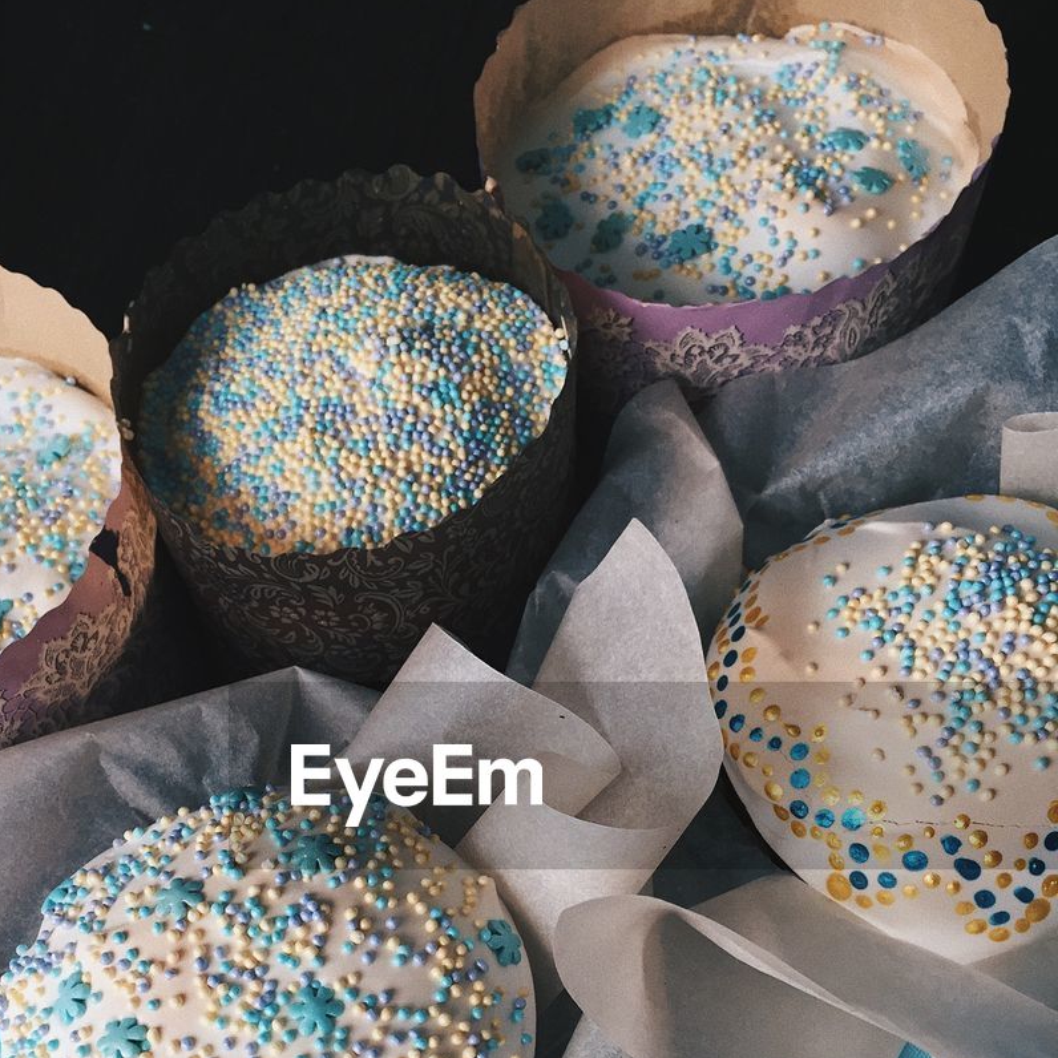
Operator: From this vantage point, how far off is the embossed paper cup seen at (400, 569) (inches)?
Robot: 19.5
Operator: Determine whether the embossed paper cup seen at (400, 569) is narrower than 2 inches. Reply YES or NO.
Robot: NO
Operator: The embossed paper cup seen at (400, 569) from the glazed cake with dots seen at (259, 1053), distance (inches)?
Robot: 3.9
